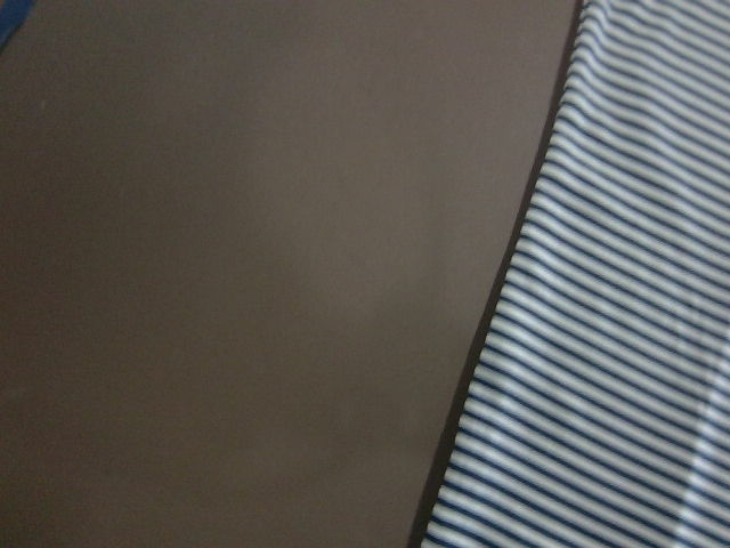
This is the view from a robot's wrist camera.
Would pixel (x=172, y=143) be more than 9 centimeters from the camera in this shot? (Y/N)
Y
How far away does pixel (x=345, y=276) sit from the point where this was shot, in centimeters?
roughly 19.1 centimeters
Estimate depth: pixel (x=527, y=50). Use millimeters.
roughly 205 millimeters
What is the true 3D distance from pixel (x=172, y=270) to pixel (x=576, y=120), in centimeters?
roughly 16.0 centimeters
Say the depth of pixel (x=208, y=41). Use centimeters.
roughly 19.8 centimeters
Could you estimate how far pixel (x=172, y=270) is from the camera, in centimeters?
roughly 18.8 centimeters
